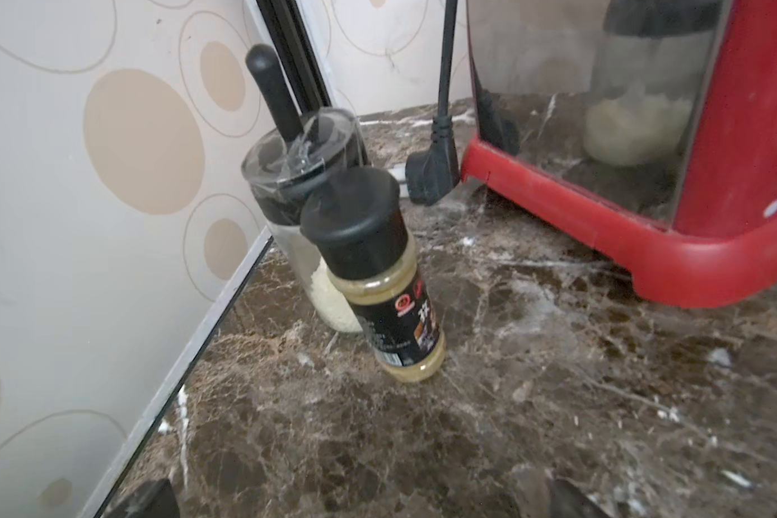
Q1. How far off is the spice bottle located at <374, 274> from the hand's fingertips? Report lengths in millimetres.
A1. 79

Q2. Tell me whether the red polka-dot toaster located at <752, 182> or the lidded jar located at <303, 182> is closer to the end effector's fingertips.
A2. lidded jar

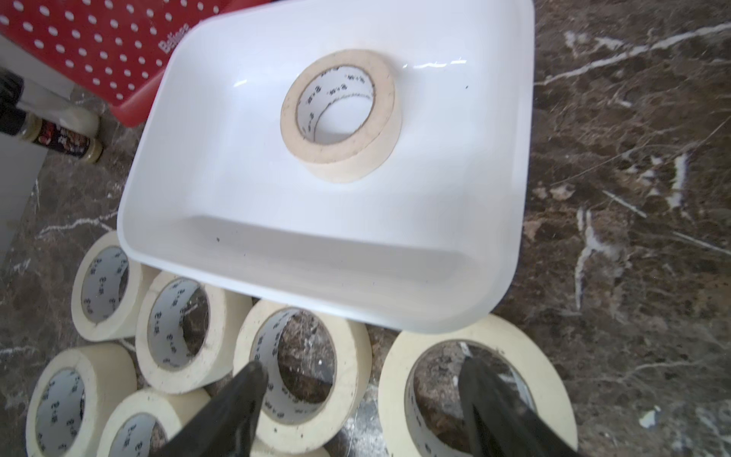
Q3. How far off is the end roll located at <399, 380> from the hand's fingertips? Report lengths in millimetres.
A3. 98

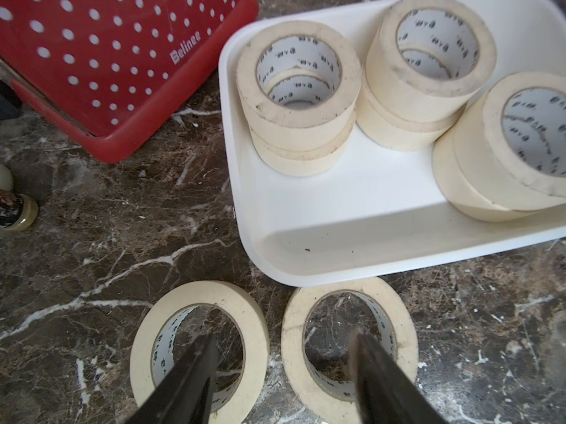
Q4. How far off is the box located at <333, 234> from the hand's fingertips? Report lengths in millimetres.
A4. 174

